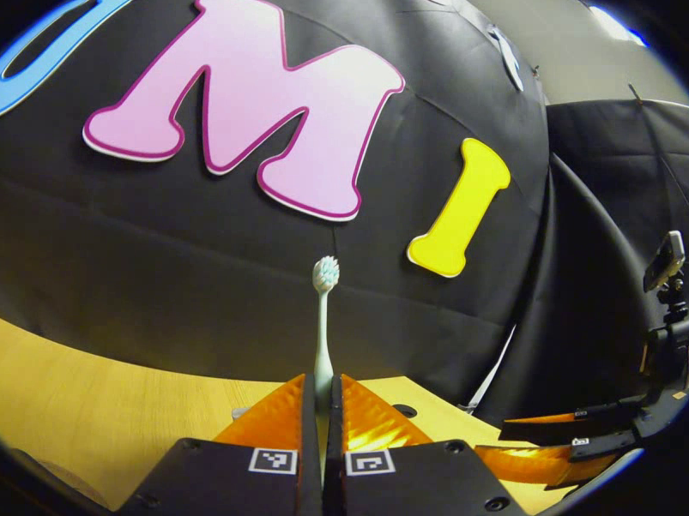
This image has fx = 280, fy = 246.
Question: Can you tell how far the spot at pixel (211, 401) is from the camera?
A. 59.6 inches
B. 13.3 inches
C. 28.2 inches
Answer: B. 13.3 inches

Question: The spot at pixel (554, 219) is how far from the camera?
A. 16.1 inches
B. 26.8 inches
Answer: B. 26.8 inches

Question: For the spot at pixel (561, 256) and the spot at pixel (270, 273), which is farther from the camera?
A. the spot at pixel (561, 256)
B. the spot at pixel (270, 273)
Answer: A. the spot at pixel (561, 256)

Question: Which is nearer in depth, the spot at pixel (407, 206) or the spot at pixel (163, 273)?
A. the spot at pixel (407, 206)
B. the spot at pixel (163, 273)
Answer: B. the spot at pixel (163, 273)

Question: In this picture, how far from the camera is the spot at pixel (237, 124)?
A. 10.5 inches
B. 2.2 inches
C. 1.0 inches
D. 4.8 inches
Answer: A. 10.5 inches

